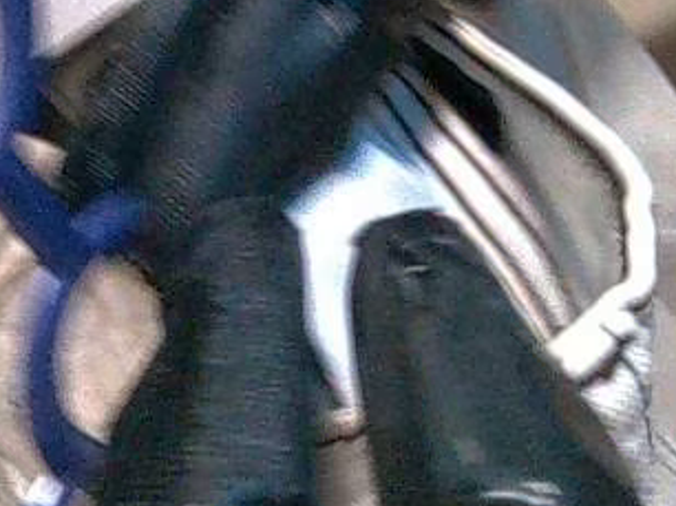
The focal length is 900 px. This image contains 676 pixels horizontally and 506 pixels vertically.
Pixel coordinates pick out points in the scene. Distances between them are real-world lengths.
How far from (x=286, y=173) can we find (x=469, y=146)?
0.121ft

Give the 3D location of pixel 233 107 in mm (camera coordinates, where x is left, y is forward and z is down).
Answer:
(14, 120, -20)

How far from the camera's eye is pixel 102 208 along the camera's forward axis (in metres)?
0.113

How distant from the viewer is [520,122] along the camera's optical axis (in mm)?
147

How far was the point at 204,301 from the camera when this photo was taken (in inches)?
3.01

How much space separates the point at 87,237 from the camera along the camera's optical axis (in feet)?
0.364

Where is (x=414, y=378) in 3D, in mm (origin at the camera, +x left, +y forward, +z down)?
(-6, 71, 10)

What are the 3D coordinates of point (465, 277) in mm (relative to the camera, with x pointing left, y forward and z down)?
(-11, 81, 2)

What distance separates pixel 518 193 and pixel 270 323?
0.253 feet

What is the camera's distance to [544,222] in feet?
0.465

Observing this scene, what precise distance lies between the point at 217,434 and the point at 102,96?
0.066 metres

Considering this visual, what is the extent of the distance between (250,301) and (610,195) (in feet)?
0.261

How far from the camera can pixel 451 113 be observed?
145 millimetres

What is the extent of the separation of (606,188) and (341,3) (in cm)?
4.9

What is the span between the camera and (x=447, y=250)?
0.085 m

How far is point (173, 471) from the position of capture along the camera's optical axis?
62 millimetres

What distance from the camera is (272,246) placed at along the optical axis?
8.7 centimetres
